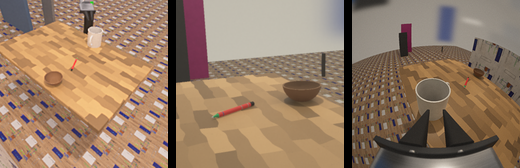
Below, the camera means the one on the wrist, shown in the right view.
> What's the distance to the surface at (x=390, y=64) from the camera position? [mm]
1956 mm
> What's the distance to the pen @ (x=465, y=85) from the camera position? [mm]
346 mm
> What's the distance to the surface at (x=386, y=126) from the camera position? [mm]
656 mm
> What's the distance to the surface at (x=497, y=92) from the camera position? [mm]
335 mm
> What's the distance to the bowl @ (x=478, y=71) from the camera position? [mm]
477 mm
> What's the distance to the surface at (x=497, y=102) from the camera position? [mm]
270 mm
